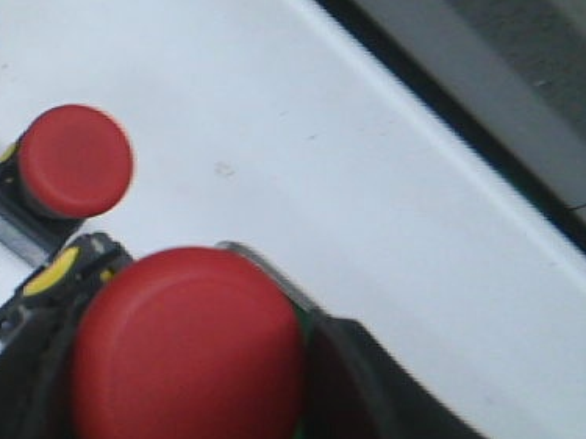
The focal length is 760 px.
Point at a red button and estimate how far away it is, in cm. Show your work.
Pixel: (186, 372)
Edges: (72, 380), (302, 380)
Apparent size = 302 - 72 = 230 px
Physical size ≈ 3.5 cm
Distance from the camera = focal length · physical size / apparent size = 760 · 3.5 / 230 = 11.6 cm
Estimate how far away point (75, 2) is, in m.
0.350
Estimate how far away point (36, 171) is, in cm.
24.0
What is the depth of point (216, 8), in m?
0.384
